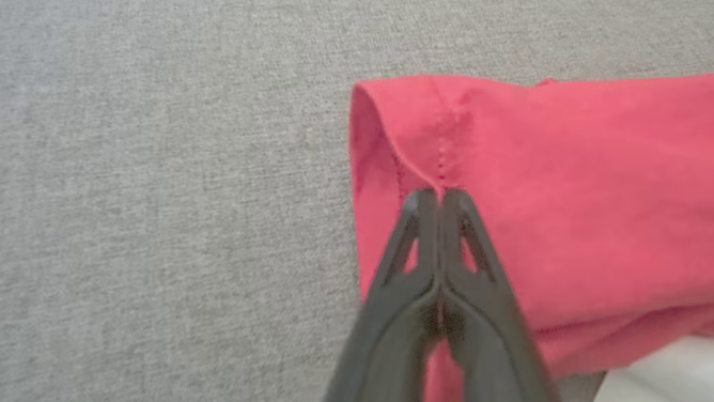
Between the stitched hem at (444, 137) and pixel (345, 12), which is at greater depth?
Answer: pixel (345, 12)
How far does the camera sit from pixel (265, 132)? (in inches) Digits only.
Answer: 6.6
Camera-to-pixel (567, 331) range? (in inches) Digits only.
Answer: 4.4
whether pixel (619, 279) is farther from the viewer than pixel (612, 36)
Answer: no
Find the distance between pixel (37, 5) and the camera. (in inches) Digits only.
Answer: 8.0
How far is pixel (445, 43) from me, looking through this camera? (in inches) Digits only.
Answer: 7.5
